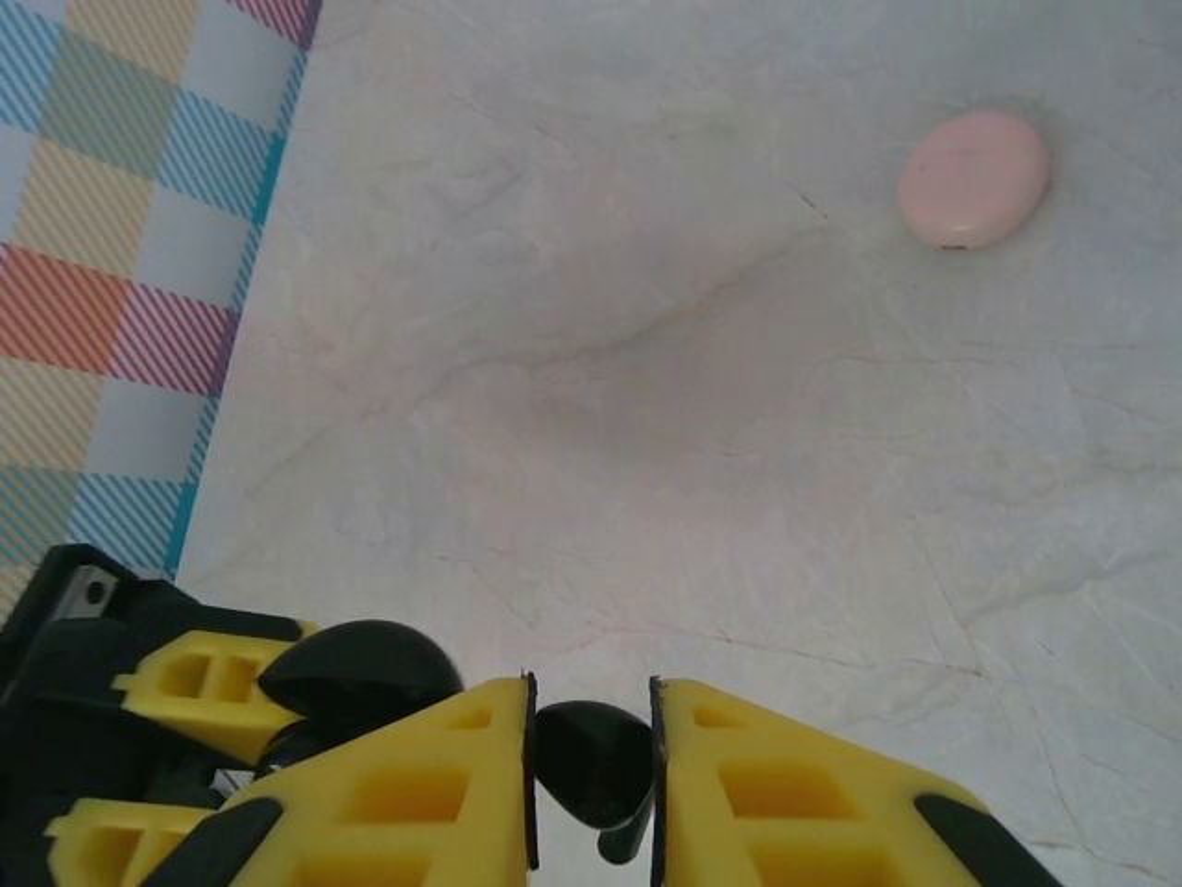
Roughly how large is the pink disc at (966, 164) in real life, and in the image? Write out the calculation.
True size ≈ 4.9 cm
Edge pixels: (948, 120), (999, 241)
Size in pixels = sqrt((999 - 948)^2 + (241 - 120)^2) = 131 px
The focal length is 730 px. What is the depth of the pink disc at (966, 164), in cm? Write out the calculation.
Depth = focal length * true size / size in pixels = 730 * 4.9 / 131 = 27.3 cm
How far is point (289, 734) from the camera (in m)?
0.15
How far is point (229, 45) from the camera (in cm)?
65.3
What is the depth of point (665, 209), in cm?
36.7
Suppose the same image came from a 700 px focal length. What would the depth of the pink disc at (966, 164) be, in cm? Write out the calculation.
Depth = focal length * true size / size in pixels = 700 * 4.9 / 131 = 26.2 cm
